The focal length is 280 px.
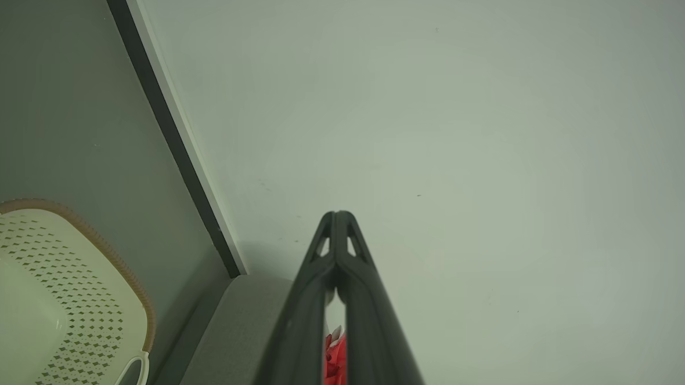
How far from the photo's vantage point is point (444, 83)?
0.55m

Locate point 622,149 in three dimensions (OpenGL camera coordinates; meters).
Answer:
(0.561, 0.087, -0.555)

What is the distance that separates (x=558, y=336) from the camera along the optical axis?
2.653 ft

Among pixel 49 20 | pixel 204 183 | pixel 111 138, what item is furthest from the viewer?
pixel 204 183

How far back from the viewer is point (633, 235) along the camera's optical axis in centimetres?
63.8

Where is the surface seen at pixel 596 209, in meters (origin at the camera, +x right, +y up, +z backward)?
(0.570, -0.038, -0.620)

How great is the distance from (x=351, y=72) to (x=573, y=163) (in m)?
0.50

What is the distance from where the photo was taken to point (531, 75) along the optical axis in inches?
21.05

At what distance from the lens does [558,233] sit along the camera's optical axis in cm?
66.3

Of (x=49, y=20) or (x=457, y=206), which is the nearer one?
(x=49, y=20)

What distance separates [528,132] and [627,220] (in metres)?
0.34

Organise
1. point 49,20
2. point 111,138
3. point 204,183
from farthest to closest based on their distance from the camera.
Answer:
1. point 204,183
2. point 111,138
3. point 49,20

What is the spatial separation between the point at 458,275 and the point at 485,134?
0.38m

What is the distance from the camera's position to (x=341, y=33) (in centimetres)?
51.5

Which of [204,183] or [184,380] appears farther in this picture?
[204,183]

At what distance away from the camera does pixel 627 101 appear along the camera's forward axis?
1.690 feet

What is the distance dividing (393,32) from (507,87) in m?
0.24

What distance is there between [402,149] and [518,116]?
23.4 centimetres

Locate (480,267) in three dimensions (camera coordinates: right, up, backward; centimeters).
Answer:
(36.6, -19.7, -73.2)

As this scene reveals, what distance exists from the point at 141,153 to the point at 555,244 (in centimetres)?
96.6

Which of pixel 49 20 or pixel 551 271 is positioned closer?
pixel 49 20

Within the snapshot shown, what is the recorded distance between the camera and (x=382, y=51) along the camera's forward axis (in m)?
0.53

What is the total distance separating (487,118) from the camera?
58.1 cm
